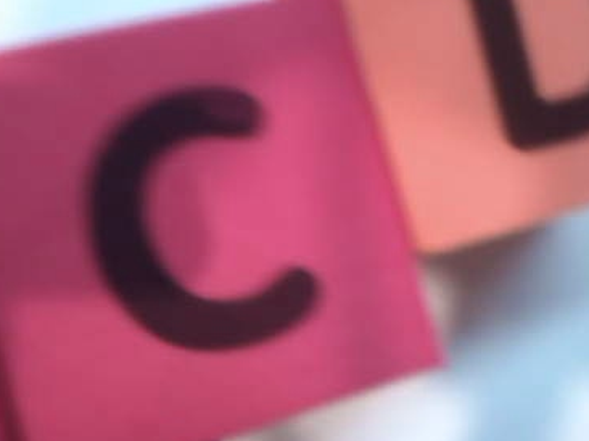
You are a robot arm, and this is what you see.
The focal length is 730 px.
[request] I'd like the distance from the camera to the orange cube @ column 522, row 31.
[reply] 96 millimeters
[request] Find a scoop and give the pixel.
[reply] This image doesn't seem to have a scoop in it.
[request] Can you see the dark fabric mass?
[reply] No
